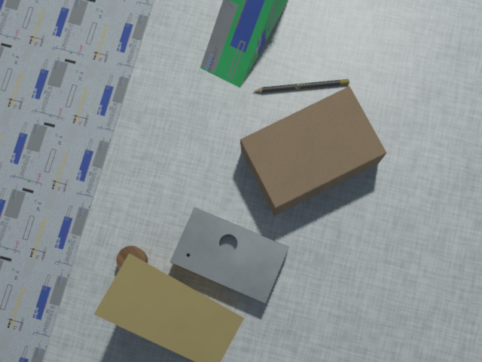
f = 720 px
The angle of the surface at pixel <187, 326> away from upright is 43°.
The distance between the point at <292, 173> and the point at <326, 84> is 6 inches.
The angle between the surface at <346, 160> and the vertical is 90°.
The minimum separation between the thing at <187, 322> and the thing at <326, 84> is 10 inches.
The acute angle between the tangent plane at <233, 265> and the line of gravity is 90°.
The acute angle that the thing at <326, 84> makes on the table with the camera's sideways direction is 5°.
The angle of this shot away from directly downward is 11°.
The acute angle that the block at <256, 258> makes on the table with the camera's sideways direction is 23°.
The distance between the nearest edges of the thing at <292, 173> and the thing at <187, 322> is 5 inches.
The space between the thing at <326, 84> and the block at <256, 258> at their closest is 7 inches.
